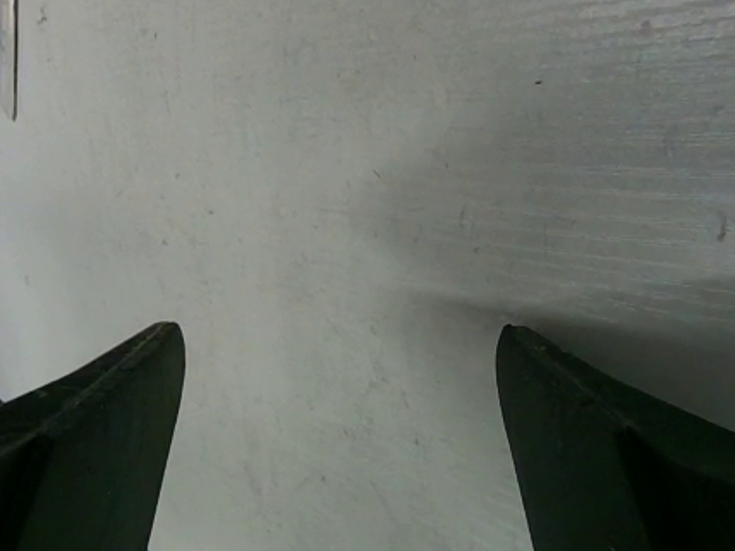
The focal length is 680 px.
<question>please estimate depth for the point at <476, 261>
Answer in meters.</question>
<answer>0.157 meters</answer>
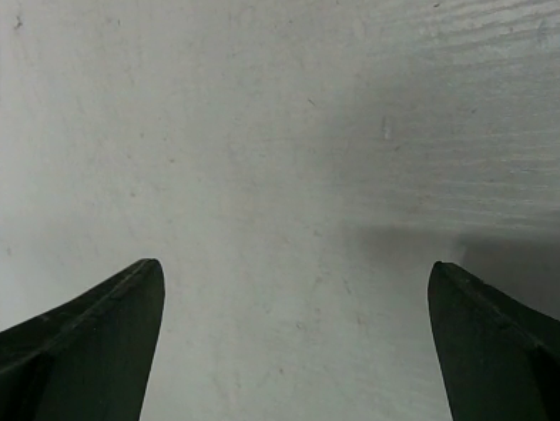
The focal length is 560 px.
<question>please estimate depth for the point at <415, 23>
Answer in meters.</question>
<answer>0.146 meters</answer>
